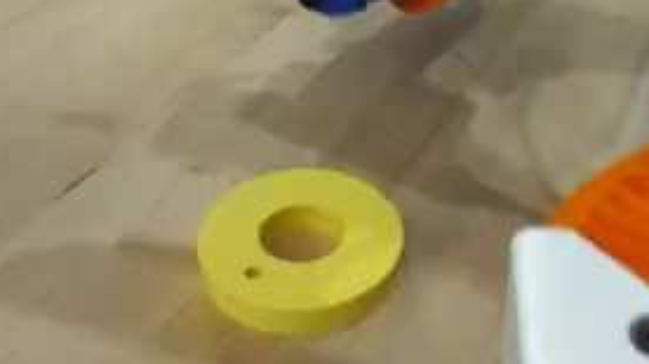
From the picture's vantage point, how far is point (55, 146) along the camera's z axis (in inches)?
18.10

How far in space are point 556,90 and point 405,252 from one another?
168 millimetres

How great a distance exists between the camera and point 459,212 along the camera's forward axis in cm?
41.8

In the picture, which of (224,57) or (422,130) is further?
(224,57)

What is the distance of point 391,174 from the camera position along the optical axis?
43.8 cm

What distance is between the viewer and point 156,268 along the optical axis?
0.39m

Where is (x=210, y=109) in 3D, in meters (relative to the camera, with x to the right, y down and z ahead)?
(-0.061, -0.040, 0.484)

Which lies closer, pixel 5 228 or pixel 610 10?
pixel 5 228

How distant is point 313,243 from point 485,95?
6.23 inches

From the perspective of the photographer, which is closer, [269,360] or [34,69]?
[269,360]

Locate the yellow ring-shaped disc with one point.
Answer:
(297, 250)

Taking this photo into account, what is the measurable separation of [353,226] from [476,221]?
0.07 meters

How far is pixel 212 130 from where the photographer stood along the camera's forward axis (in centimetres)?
46.9

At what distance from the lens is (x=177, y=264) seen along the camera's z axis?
395mm

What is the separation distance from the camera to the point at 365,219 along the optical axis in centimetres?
39.1

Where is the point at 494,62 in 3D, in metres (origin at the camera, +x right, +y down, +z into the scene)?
(0.106, -0.075, 0.522)

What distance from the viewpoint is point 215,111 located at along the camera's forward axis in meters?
0.48
